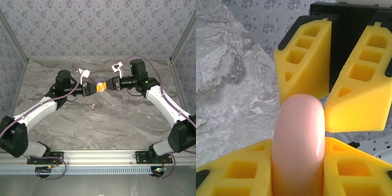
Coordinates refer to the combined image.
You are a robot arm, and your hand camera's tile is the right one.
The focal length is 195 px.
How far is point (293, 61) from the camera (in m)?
0.112
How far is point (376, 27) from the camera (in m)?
0.104
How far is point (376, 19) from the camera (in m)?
0.108
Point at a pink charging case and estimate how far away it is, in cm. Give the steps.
Pixel: (299, 141)
Edge pixels: (272, 144), (324, 144)
Size in the image = 324 - 272 = 52 px
Real size ≈ 1.9 cm
Depth = focal length · real size / size in the image = 195 · 1.9 / 52 = 7.1 cm
